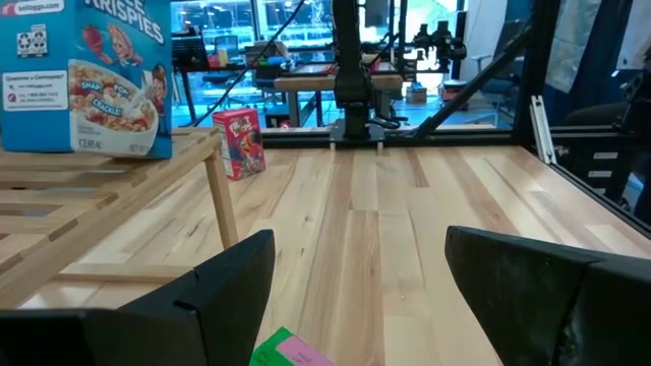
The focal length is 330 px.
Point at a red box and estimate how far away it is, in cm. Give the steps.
Pixel: (236, 122)
Endpoints: (233, 110), (249, 175)
Size in pixels = sqrt((249 - 233)^2 + (175 - 110)^2) = 67 px
Actual size: about 12.6 cm
Distance from the camera = focal length * actual size / size in pixels = 330 * 12.6 / 67 = 62.1 cm
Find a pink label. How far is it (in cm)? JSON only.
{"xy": [292, 349], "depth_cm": 14.8}
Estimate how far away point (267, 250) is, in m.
0.096
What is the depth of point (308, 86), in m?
2.142
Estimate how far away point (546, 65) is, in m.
0.673
